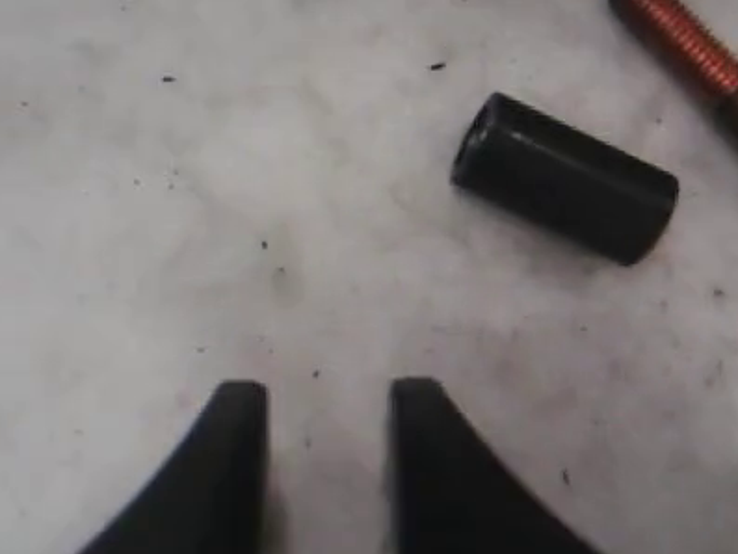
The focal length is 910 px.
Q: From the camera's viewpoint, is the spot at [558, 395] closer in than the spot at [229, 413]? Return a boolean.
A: false
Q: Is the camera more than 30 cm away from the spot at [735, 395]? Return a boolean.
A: false
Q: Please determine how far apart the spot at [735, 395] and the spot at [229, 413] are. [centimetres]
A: roughly 10.3 cm
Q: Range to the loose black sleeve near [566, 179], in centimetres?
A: roughly 15.0 cm
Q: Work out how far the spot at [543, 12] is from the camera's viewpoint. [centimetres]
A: roughly 16.1 cm
